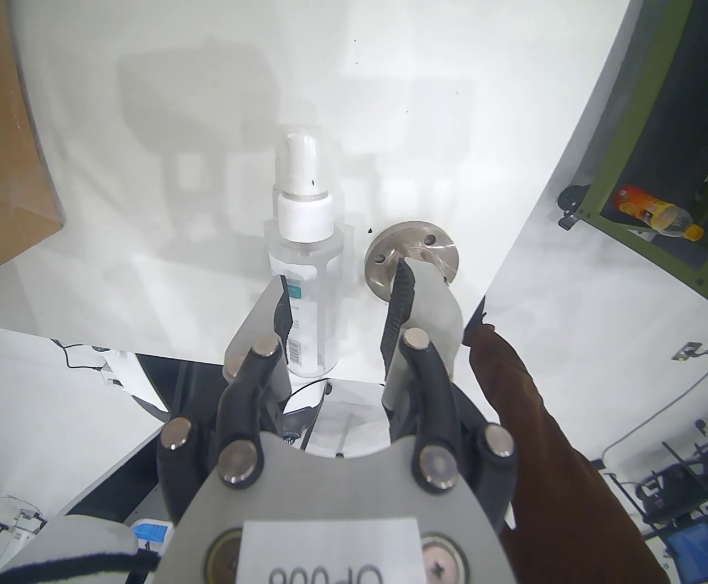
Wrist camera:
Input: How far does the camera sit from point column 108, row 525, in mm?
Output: 333 mm.
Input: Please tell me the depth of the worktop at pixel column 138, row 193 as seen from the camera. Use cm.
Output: 14.6 cm.
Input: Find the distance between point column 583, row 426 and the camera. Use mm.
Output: 1377 mm.
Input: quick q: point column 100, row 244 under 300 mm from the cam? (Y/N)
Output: Y.
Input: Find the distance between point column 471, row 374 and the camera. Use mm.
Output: 1124 mm.
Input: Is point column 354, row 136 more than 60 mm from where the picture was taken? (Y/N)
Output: Y.
